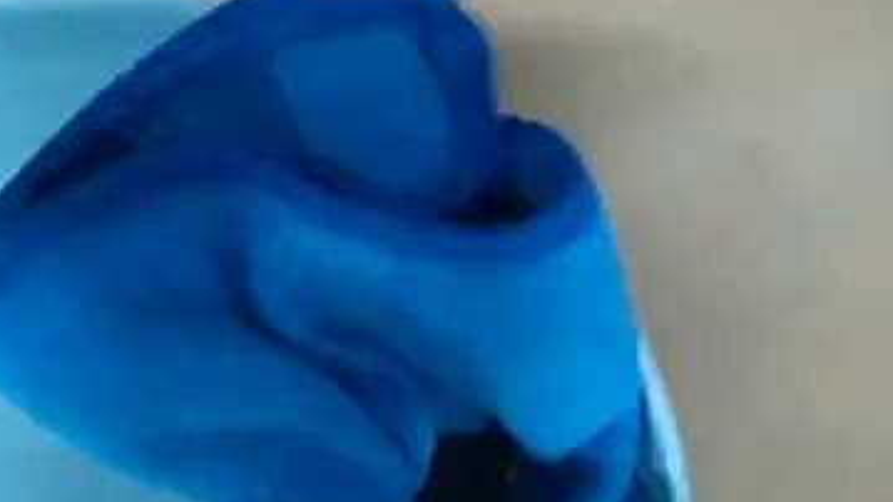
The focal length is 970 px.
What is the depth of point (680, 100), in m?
0.178
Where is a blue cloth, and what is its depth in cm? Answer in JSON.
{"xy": [289, 262], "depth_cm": 13.6}
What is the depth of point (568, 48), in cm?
17.7
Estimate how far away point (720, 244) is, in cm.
18.0
